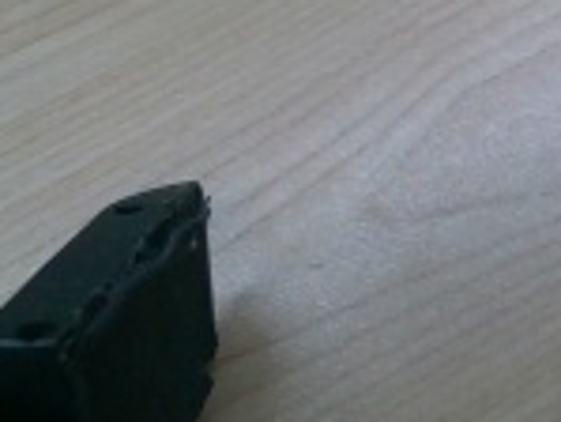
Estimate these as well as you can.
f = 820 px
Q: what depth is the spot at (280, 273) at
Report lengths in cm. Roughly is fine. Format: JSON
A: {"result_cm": 11}
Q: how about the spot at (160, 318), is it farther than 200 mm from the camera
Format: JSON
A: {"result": false}
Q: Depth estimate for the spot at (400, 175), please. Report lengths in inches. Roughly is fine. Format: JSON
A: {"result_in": 5}
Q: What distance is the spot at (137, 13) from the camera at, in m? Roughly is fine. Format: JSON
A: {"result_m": 0.13}
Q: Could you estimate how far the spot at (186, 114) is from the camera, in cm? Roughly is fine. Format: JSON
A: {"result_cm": 13}
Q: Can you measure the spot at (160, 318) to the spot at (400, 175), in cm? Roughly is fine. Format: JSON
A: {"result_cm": 5}
